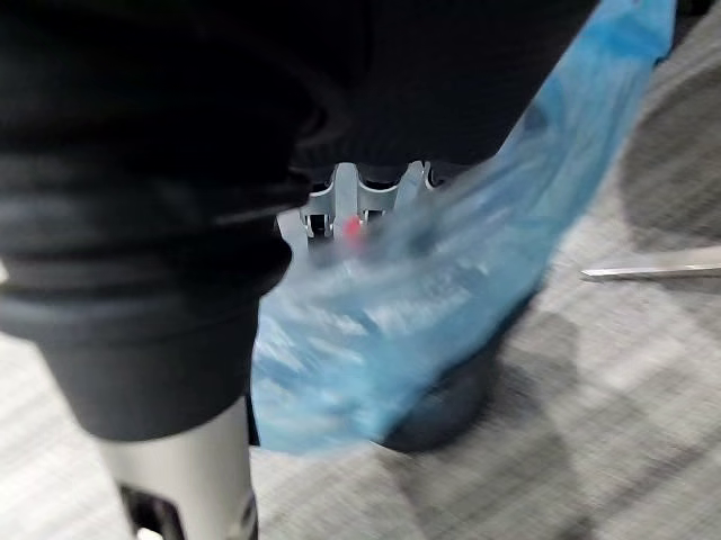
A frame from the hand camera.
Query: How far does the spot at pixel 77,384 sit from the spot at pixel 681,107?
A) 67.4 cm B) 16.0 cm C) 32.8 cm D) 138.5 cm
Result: A
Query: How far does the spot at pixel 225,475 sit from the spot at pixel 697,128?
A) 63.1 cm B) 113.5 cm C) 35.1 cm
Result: A
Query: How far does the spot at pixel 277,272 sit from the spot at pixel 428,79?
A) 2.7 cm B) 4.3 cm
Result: B
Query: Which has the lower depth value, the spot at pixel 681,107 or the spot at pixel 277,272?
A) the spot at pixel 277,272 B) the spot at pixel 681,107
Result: A
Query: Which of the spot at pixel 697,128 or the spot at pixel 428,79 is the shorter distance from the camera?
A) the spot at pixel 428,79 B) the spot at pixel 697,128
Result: A
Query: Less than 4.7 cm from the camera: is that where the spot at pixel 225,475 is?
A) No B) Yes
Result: A
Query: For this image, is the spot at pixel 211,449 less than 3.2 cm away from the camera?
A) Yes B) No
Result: B
